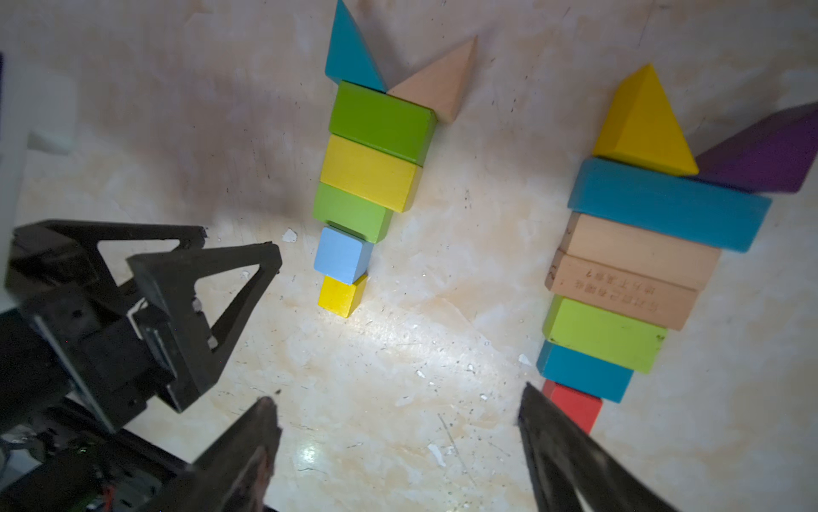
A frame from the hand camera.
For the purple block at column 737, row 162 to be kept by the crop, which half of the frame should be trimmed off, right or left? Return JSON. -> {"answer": "left"}
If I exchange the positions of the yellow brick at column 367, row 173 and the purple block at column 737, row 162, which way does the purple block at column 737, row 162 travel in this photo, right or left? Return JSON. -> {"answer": "left"}
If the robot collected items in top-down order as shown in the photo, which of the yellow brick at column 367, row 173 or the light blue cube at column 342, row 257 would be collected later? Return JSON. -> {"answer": "the light blue cube"}
